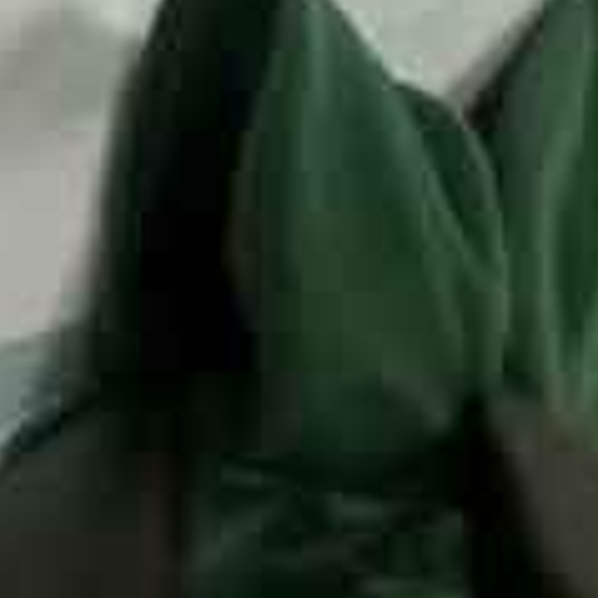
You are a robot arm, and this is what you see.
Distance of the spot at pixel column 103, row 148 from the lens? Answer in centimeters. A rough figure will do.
21 centimeters
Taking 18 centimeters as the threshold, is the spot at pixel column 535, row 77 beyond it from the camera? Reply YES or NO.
YES
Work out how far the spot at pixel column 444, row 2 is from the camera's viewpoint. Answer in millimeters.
283 millimeters
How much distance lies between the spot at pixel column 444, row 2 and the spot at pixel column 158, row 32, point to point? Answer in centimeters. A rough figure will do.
10 centimeters
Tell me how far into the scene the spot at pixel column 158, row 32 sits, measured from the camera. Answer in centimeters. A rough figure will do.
21 centimeters
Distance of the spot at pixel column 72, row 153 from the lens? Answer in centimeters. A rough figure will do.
20 centimeters
